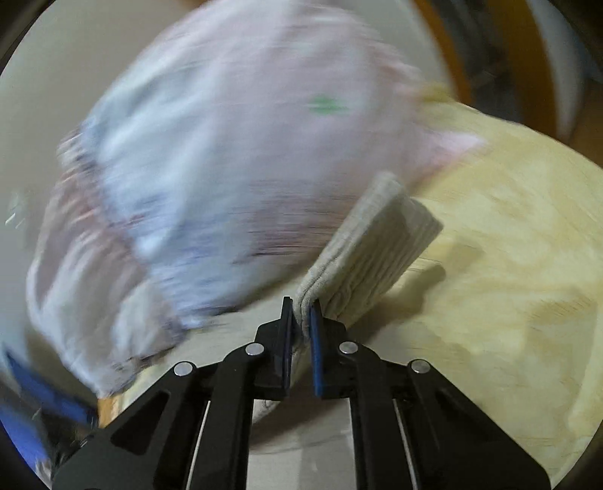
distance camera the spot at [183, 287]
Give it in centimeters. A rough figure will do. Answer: 25 cm
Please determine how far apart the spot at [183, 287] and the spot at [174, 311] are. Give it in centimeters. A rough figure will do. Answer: 6 cm
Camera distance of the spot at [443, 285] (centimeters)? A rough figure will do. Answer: 15 cm
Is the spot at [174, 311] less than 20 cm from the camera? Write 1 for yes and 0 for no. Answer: 0
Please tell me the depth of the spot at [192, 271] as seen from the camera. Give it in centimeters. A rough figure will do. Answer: 24 cm
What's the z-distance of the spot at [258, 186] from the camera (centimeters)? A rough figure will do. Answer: 20 cm
